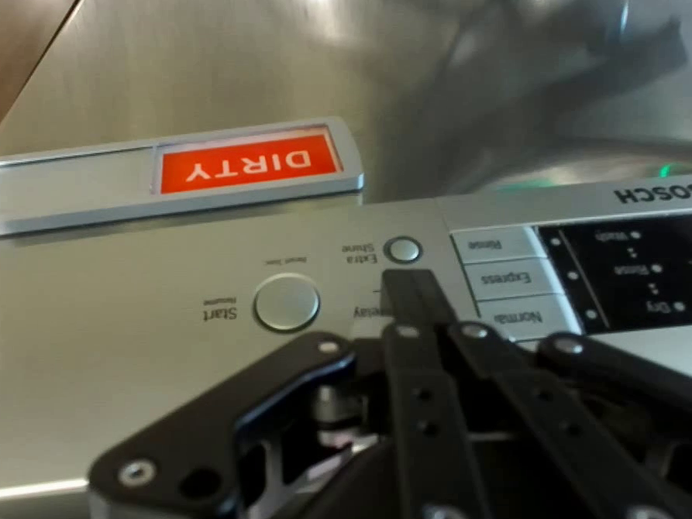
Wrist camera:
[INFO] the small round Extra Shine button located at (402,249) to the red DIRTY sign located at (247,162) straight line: 8.8 cm
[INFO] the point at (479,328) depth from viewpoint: 13.1 cm
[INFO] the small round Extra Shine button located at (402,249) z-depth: 19.8 cm
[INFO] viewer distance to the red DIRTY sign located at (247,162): 24.7 cm
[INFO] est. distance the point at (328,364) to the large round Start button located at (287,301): 7.0 cm
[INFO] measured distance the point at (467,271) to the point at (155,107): 21.3 cm
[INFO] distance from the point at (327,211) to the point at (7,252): 12.1 cm
